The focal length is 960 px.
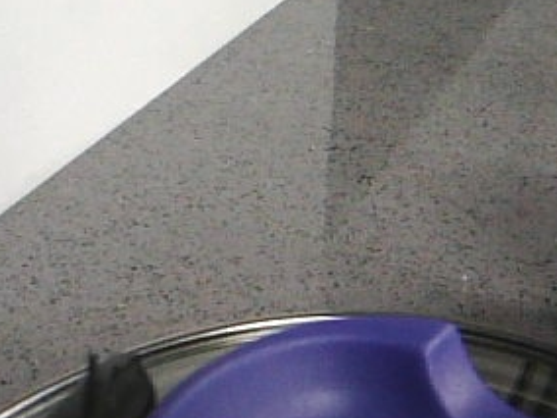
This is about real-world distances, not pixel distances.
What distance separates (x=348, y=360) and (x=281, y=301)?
0.314m

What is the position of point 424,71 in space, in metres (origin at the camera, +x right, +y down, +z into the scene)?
(0.089, -0.084, 0.585)

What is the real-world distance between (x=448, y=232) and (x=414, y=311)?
0.060 meters

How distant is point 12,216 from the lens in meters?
0.449

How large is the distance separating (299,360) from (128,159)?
1.304 feet

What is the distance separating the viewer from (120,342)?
39.0 cm

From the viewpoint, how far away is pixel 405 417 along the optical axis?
0.098m

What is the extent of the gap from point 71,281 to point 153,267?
34 mm

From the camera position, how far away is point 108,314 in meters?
0.403

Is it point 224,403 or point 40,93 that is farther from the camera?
point 40,93

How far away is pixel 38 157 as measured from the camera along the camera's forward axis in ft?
1.539

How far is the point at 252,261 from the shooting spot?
0.435 m

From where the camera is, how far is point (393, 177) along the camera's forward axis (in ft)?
1.617

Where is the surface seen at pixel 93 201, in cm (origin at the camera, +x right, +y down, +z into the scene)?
(-8.4, -0.4, 46.2)

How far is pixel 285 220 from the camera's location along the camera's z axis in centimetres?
46.0

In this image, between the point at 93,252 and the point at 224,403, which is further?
the point at 93,252

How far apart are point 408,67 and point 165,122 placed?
16.0 cm

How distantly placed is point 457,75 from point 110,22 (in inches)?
8.44

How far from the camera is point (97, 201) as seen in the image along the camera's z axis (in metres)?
0.462

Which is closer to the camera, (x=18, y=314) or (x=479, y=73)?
(x=18, y=314)

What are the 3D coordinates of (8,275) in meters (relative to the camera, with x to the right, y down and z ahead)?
(-0.109, 0.027, 0.417)

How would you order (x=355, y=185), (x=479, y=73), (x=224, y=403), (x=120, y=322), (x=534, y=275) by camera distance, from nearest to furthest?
(x=224, y=403) → (x=120, y=322) → (x=534, y=275) → (x=355, y=185) → (x=479, y=73)

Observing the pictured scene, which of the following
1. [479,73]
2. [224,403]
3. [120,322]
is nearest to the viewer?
[224,403]
